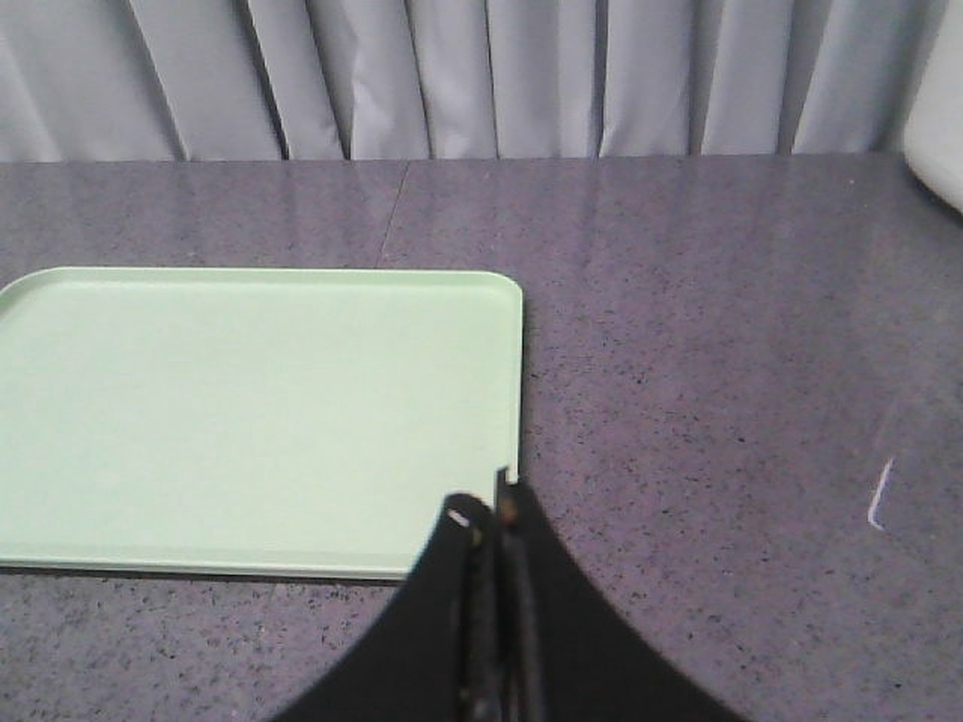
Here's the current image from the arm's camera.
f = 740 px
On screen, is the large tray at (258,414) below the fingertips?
no
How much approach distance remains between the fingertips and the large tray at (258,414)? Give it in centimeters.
29.2 cm
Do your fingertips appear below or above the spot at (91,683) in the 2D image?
above
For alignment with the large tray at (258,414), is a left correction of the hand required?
yes
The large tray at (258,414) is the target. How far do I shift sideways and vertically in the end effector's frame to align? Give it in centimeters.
left by 13.3 cm, then down by 12.0 cm
